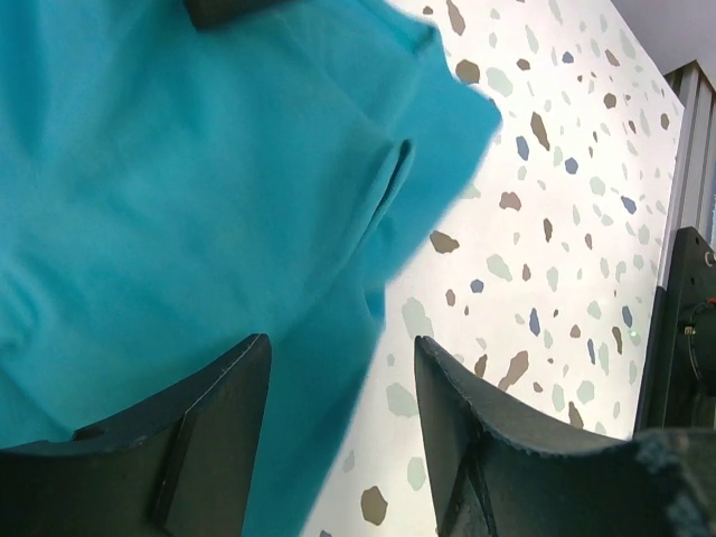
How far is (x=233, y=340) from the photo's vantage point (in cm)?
16.0

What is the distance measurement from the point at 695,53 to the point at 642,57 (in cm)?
8.7

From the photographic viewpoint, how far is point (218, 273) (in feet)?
0.528

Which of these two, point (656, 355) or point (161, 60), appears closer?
point (161, 60)

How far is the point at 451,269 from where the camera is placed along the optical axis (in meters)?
0.225

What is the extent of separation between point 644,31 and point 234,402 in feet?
1.698

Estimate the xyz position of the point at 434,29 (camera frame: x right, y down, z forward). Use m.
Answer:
(0.037, -0.131, 0.233)

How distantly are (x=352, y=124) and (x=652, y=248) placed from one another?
0.283m

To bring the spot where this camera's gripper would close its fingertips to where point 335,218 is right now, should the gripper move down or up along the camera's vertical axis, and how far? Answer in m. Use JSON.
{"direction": "up", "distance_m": 0.047}

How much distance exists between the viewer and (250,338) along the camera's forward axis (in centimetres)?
13.7

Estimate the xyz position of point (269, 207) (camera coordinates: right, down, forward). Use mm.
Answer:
(-38, -26, 175)

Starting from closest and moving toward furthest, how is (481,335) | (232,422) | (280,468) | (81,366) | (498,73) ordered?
(232,422) < (81,366) < (280,468) < (481,335) < (498,73)

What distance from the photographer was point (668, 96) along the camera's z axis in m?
0.406

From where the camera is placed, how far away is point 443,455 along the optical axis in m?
0.099

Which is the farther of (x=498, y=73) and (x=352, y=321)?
(x=498, y=73)

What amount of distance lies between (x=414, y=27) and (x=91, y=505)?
0.242m

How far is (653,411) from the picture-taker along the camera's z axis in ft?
0.991

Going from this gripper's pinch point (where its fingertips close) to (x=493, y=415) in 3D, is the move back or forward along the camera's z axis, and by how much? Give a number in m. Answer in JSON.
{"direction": "back", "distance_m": 0.068}

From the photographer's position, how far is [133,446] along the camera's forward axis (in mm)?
61

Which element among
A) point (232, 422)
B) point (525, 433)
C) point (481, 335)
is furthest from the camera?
point (481, 335)

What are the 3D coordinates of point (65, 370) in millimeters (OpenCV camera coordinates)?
(-91, 30, 131)

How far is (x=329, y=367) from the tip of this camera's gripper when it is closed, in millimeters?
31

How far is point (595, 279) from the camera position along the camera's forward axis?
0.294 meters

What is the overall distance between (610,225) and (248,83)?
0.882 feet

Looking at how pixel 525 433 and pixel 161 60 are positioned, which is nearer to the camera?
pixel 525 433

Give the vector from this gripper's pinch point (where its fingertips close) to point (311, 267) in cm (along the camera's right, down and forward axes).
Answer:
(-1.4, -2.6, 3.0)

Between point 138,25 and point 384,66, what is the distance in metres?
0.104
